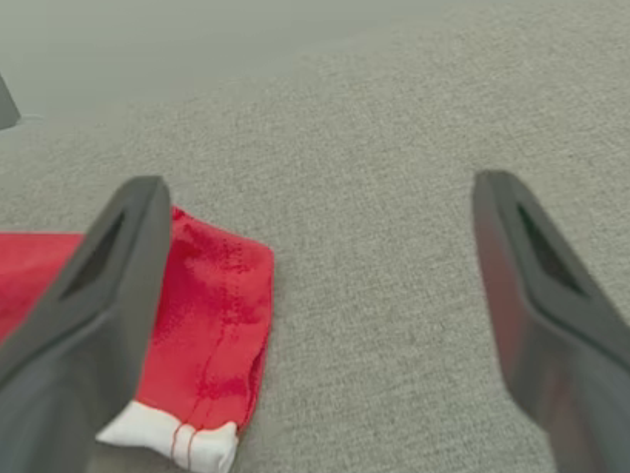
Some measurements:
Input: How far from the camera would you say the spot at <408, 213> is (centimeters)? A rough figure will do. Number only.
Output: 31
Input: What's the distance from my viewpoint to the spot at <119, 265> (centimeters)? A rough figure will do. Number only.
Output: 9
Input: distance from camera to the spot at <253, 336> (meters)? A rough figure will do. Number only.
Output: 0.27
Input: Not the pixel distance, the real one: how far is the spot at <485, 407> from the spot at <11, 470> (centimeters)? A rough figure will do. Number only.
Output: 19
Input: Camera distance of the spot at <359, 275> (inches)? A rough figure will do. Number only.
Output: 11
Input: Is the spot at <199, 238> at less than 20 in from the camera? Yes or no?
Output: Yes.
